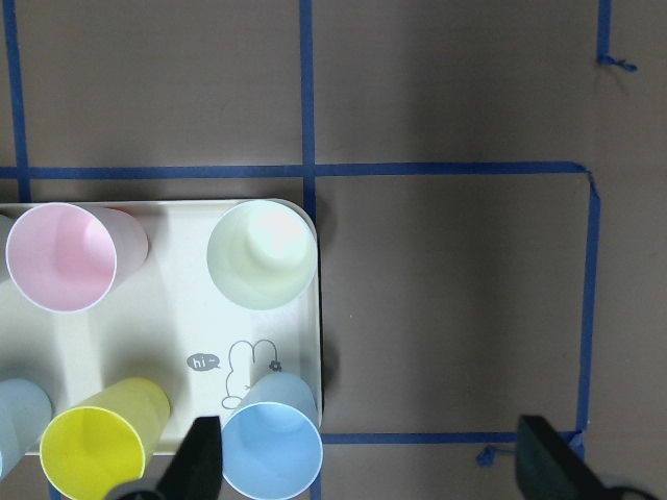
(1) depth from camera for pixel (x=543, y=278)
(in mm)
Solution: 415 millimeters
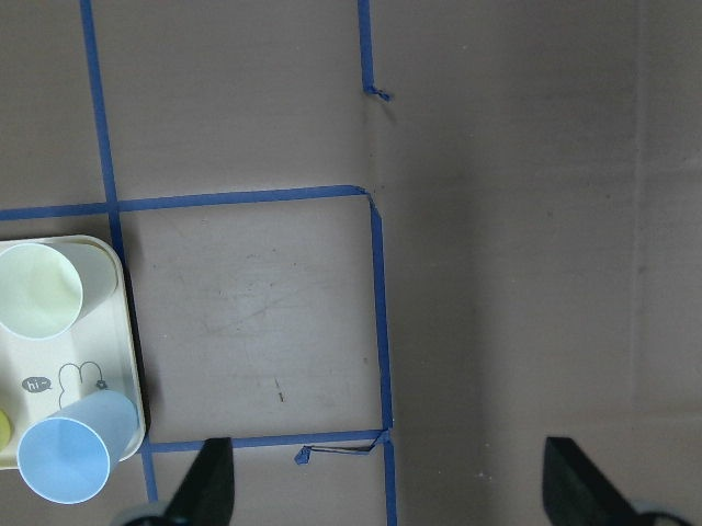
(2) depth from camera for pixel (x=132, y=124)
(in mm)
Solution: 455 millimeters
